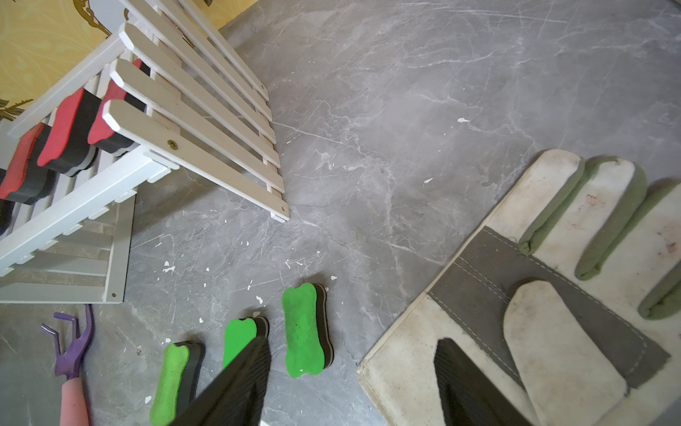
**How far is the green eraser at (303, 300) from the end of the gripper fingers? (Unit: centimeters)**
13.8cm

